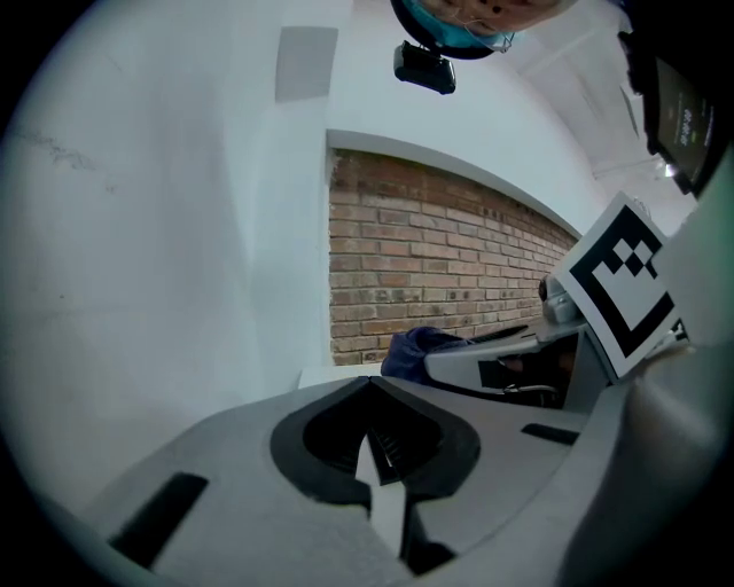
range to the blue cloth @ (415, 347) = 15.3 cm
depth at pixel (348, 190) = 56.9 cm
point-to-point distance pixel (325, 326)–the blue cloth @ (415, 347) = 46.7 cm
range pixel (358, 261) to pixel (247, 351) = 43.7 cm
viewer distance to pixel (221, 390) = 20.7 cm
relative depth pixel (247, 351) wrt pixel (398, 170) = -28.4 cm
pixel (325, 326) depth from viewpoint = 57.5 cm
